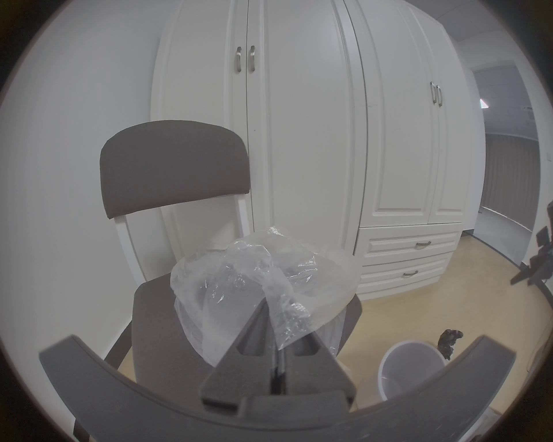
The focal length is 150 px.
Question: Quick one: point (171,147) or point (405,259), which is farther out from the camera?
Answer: point (405,259)

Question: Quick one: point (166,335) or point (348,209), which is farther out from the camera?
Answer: point (348,209)

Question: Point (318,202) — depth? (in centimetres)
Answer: approximately 50.3 centimetres

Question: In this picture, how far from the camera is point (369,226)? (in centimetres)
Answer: approximately 52.7 centimetres

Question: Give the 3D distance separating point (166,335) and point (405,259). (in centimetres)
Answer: approximately 90.4 centimetres

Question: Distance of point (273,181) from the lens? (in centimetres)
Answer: approximately 48.3 centimetres

